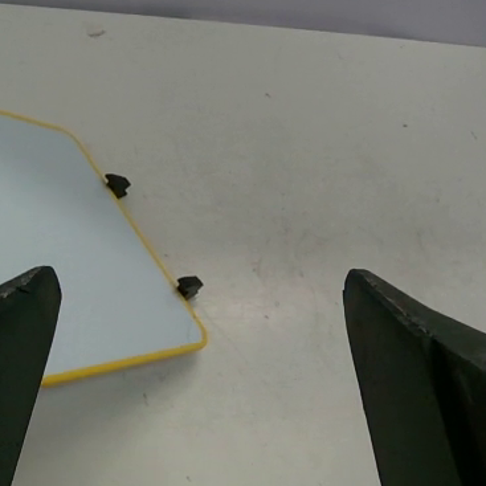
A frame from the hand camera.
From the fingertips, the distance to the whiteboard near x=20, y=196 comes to 33 centimetres.
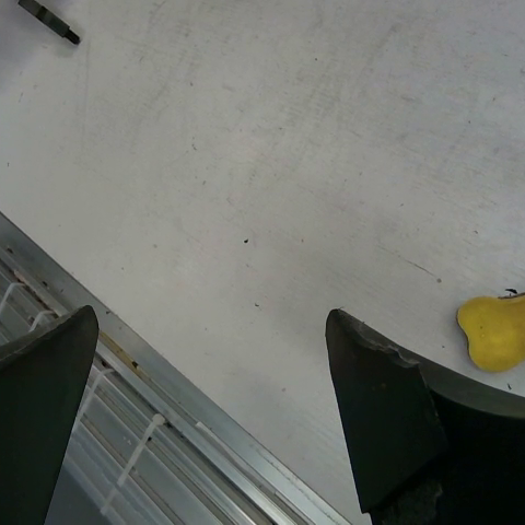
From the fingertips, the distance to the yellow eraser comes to 17 centimetres.
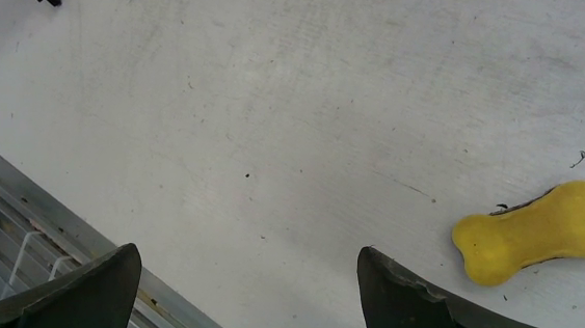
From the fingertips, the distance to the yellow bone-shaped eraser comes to 17 centimetres.
